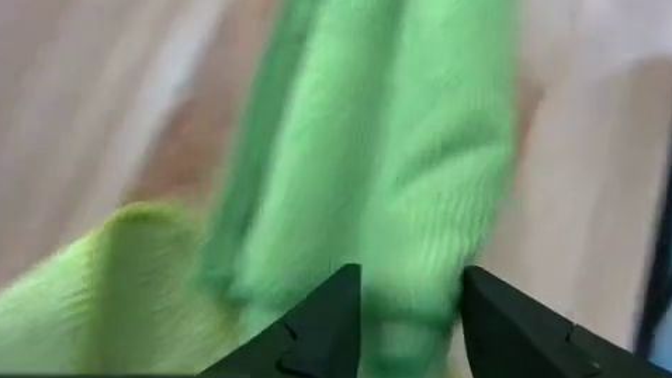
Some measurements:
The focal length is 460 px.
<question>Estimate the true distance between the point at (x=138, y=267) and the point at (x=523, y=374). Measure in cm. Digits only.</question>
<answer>8.7</answer>
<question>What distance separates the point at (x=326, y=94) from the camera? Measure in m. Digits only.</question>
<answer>0.128</answer>
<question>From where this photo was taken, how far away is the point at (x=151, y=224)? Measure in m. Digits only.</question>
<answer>0.111</answer>
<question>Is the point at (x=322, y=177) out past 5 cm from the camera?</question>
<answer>Yes.</answer>
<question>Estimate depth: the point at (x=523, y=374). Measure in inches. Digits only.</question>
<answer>2.7</answer>
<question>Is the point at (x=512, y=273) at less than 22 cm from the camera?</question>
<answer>Yes.</answer>
